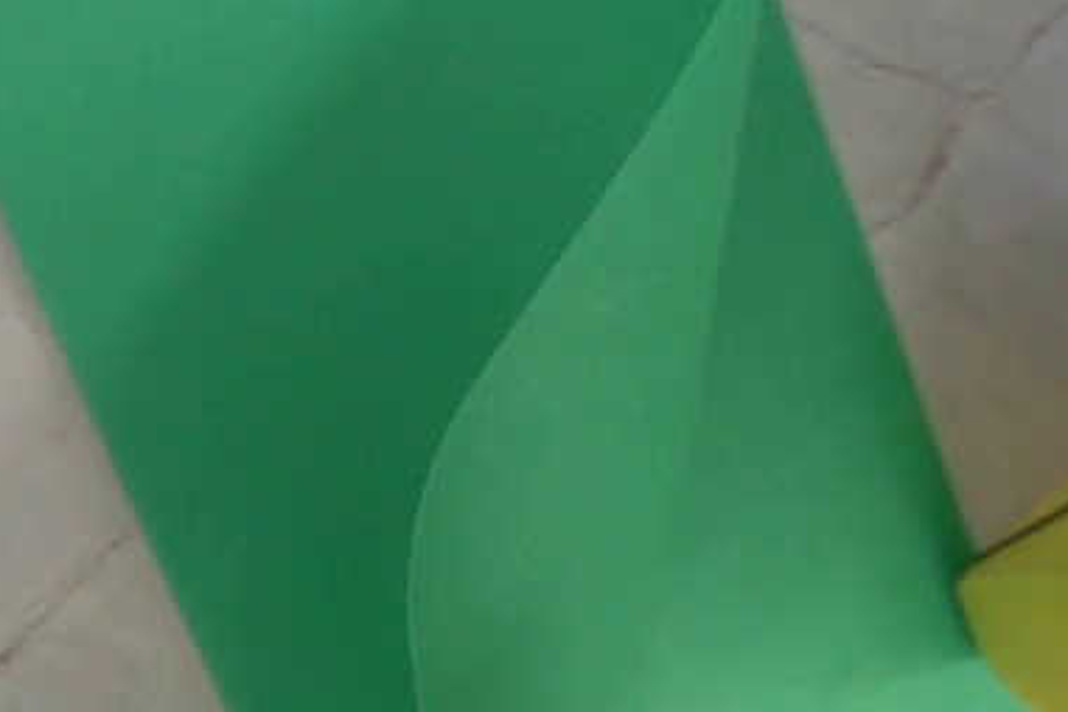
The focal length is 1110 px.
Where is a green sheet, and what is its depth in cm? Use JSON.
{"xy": [393, 130], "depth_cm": 12.4}
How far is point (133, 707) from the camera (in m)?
0.121
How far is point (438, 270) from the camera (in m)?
0.126
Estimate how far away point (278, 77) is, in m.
0.121
